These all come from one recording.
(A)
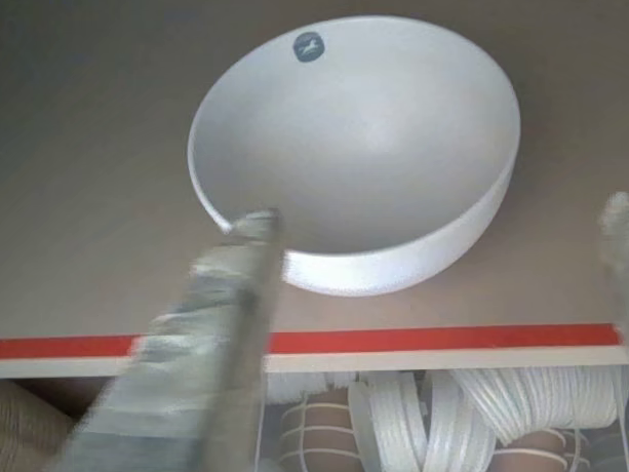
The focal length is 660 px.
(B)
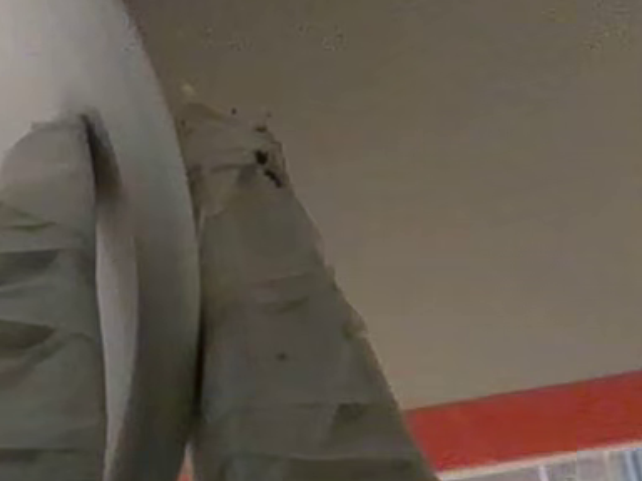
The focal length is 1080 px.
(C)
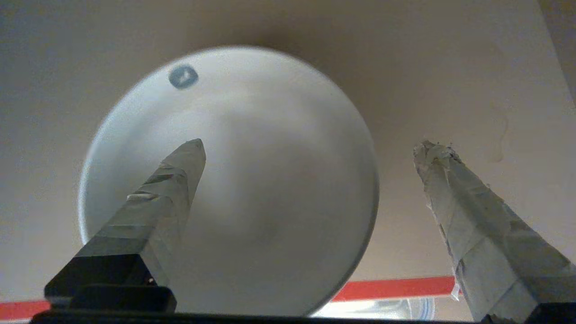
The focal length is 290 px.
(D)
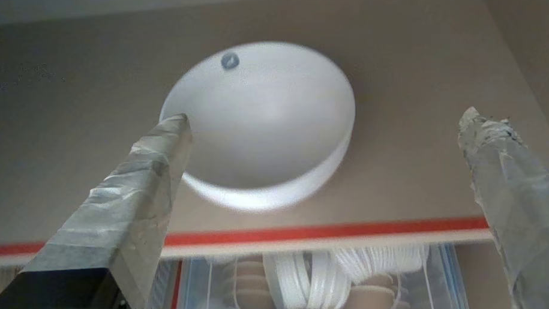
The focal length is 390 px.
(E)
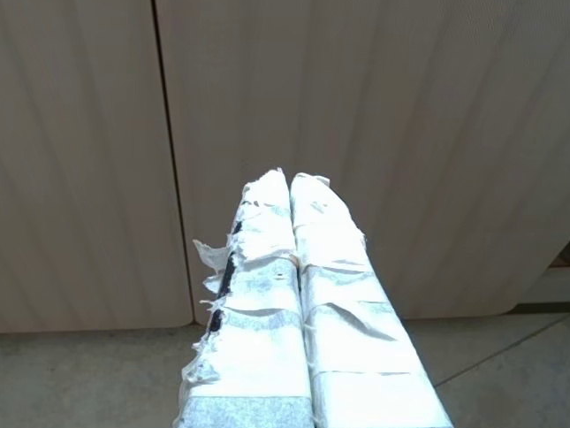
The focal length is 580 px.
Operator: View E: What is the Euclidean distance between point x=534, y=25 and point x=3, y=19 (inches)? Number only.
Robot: 14.1
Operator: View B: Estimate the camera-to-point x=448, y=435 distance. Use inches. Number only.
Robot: 6.3
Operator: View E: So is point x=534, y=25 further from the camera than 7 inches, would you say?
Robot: yep
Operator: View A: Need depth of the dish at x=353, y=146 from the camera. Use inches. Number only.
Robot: 11.9
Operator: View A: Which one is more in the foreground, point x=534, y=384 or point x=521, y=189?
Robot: point x=521, y=189
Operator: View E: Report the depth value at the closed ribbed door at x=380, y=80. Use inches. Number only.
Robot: 17.4
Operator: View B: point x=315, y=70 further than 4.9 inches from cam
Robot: yep
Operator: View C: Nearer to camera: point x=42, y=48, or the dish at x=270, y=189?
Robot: dish at x=270, y=189
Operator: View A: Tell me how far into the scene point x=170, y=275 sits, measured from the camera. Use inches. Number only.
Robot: 11.8
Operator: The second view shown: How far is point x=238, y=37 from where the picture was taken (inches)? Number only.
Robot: 6.7
